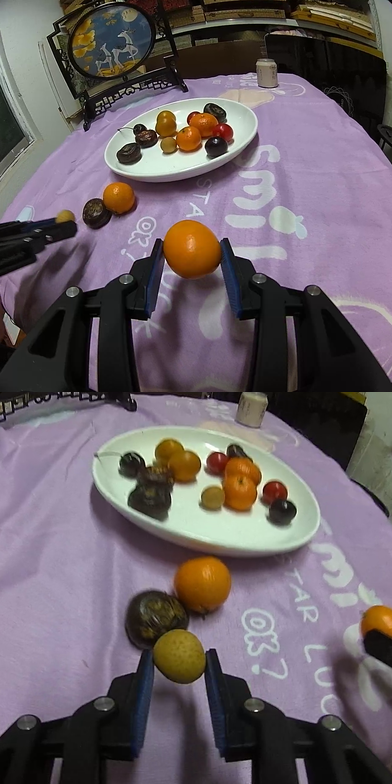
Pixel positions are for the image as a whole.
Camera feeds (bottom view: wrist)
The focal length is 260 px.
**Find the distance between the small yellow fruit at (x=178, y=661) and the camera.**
10.7 centimetres

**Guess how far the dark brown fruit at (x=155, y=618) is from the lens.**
15.3 centimetres

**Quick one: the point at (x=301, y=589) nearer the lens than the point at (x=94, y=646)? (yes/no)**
No

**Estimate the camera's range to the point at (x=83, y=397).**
41.7 centimetres

